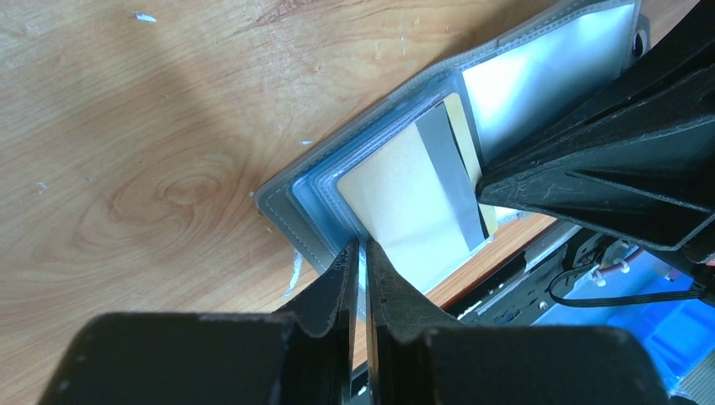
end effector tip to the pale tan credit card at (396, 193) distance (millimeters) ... 28
